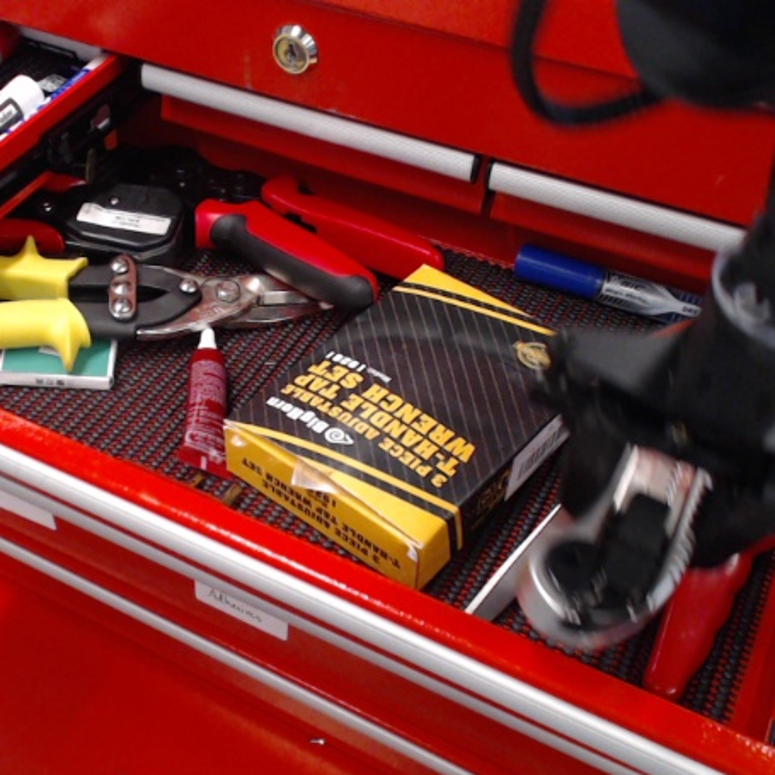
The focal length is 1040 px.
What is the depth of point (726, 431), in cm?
28.5
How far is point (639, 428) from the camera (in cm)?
31.0
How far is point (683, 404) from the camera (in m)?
0.286
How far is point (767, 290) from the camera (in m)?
0.251
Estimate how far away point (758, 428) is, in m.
0.279
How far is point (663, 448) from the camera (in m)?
0.311
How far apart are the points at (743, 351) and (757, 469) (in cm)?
5.3
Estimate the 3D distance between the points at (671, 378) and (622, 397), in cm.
2.3
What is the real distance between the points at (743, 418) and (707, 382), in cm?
1.5
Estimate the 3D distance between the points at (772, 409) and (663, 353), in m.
0.037
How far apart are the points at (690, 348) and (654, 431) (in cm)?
3.6
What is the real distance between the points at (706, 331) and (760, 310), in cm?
1.8
